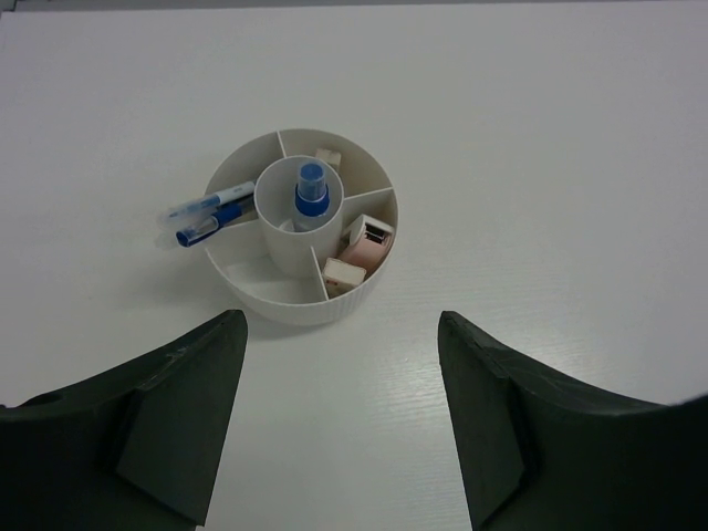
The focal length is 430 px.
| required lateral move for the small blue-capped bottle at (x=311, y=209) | Left |
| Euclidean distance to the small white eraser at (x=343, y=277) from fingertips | 16.8 cm |
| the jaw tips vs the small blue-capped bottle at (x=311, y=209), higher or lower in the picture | Lower |
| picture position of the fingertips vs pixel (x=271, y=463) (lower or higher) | Higher |
